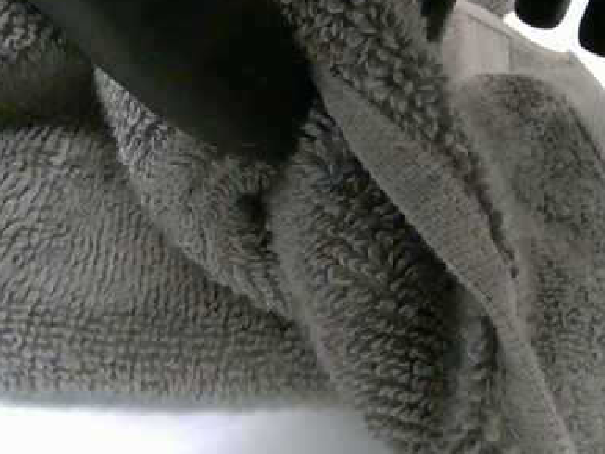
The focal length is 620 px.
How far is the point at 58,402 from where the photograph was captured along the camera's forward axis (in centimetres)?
28.5

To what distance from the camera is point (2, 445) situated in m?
0.274

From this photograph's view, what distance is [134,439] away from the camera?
0.914 feet

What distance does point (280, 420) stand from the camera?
28.7 centimetres

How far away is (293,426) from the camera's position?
286 millimetres
